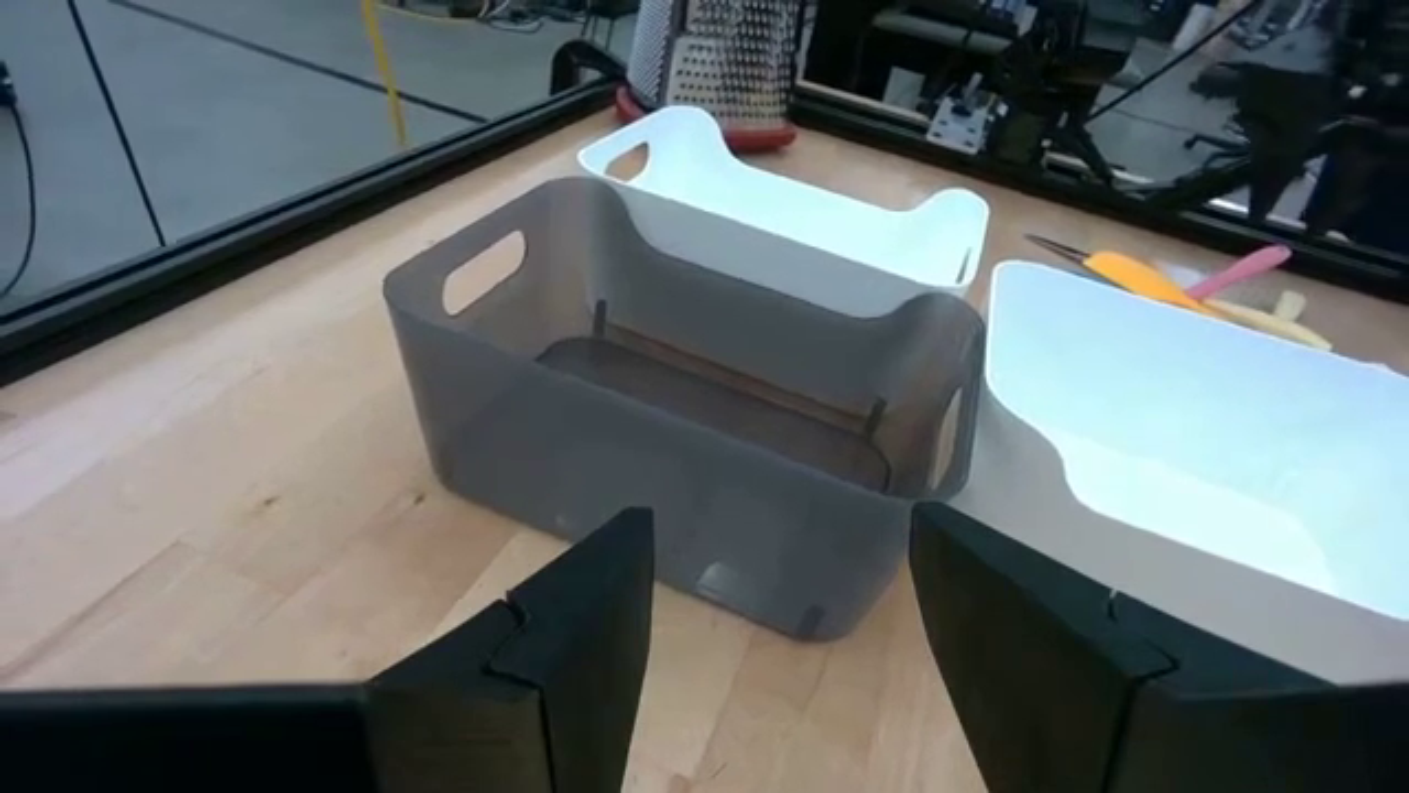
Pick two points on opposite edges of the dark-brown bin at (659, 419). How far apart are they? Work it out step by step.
Real size: about 18.2 cm
Edges: (391, 312), (956, 491)
Apparent size = sqrt((956 - 391)^2 + (491 - 312)^2) = 593 px
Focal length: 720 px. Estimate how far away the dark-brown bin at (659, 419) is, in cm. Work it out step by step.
Distance from the camera = focal length * real size / apparent size = 720 * 18.2 / 593 = 22.1 cm
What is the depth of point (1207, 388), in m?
0.332
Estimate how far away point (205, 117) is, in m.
2.616
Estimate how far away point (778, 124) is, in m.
0.642
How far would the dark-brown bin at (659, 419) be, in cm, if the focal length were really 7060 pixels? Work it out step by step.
Distance from the camera = focal length * real size / apparent size = 7060 * 18.2 / 593 = 216.7 cm
